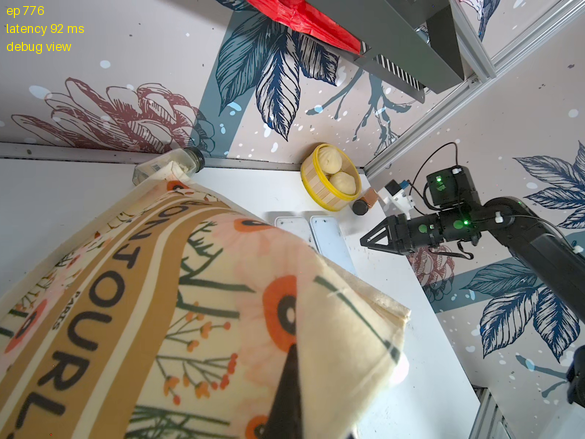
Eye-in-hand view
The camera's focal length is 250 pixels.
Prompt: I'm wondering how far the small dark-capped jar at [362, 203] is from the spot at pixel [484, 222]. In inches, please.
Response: 12.9 inches

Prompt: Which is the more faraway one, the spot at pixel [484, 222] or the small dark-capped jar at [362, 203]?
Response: the small dark-capped jar at [362, 203]

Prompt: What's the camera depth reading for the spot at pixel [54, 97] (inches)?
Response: 12.9 inches

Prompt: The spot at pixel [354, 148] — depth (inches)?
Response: 30.4 inches

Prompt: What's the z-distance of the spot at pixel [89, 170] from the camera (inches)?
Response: 14.5 inches

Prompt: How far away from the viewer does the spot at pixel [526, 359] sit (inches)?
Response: 25.0 inches

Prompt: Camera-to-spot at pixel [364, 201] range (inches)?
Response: 27.6 inches

